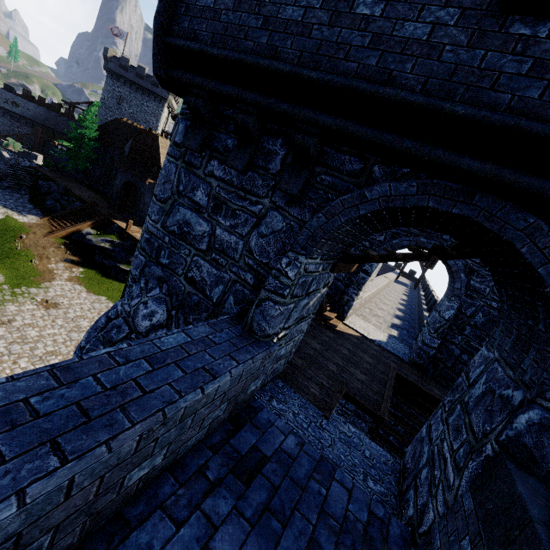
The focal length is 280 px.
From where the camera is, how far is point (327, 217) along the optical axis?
11.9 ft

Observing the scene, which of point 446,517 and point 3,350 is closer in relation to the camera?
point 446,517

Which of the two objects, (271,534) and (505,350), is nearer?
(271,534)

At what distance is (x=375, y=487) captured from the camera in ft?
14.6

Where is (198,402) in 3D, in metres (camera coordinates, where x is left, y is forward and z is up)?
(0.75, 2.71, -1.26)

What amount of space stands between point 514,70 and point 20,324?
2208 cm

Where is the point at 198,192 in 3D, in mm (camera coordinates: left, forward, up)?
(1320, 4719, 1408)

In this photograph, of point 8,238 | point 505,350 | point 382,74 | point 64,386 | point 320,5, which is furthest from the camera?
point 8,238

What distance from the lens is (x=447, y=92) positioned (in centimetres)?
263

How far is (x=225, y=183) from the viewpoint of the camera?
445cm

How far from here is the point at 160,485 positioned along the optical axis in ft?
9.01

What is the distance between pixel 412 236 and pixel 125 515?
10.9m

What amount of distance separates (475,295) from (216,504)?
10.3 metres

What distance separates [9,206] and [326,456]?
3297 cm

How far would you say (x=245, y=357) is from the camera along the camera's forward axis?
355 cm

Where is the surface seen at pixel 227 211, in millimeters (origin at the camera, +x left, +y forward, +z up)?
(772, 4453, 1023)

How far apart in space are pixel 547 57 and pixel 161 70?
4.79 metres

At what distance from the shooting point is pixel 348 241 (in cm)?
482

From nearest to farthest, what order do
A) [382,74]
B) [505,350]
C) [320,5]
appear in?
[382,74] → [320,5] → [505,350]

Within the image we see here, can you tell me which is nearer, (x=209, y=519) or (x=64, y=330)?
(x=209, y=519)

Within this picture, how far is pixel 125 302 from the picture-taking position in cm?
518

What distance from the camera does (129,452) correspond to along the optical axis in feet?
6.84

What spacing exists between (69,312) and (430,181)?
22.2m
